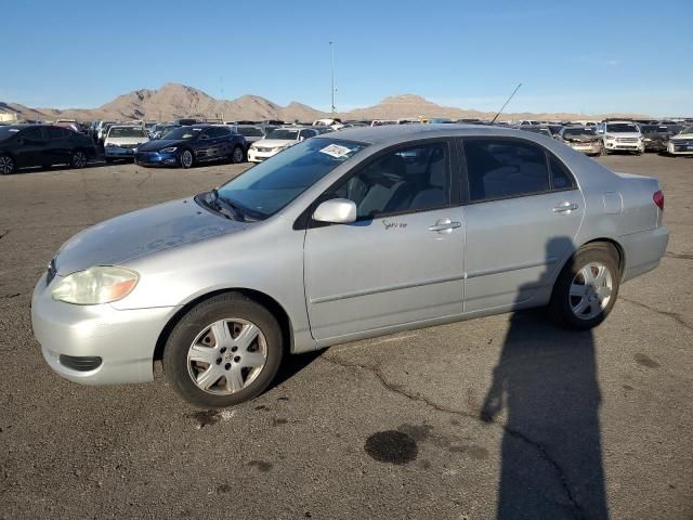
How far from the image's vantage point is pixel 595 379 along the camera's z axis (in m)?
3.52

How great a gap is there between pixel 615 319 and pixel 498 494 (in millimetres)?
2722

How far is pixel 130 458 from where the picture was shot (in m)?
2.71

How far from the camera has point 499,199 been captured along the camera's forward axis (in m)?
3.78

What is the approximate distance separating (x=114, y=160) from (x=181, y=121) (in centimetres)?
1602

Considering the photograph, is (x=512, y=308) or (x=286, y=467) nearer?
(x=286, y=467)

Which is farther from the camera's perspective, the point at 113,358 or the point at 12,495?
the point at 113,358

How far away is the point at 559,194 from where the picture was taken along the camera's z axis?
3.98 meters

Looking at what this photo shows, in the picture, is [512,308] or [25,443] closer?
[25,443]

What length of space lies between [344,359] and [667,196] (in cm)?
1107

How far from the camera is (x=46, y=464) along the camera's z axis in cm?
265

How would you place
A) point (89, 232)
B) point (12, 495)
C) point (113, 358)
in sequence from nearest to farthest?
1. point (12, 495)
2. point (113, 358)
3. point (89, 232)

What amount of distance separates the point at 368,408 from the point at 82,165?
19.5 metres

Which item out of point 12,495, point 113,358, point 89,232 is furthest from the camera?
point 89,232

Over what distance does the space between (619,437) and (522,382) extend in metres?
0.69

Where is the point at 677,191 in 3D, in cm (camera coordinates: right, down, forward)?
(808, -168, 1282)

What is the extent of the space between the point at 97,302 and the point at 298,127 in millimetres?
19930

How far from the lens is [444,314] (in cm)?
370

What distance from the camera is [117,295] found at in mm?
2836

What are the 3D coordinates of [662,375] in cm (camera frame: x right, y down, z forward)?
(215, 79, 358)

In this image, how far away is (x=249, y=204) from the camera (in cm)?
363

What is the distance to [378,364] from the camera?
3697 millimetres

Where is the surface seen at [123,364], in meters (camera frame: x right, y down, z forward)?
(-1.23, 0.58, 2.90)
